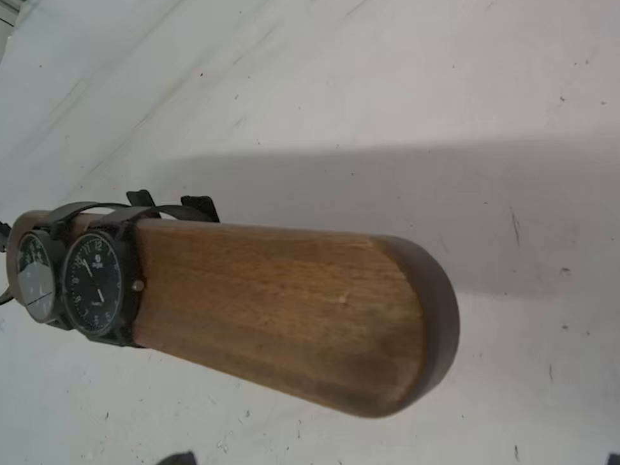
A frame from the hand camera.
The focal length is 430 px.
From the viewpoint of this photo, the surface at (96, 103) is 22 in away.
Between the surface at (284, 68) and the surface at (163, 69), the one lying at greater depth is the surface at (163, 69).
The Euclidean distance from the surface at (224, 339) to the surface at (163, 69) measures 15 in.
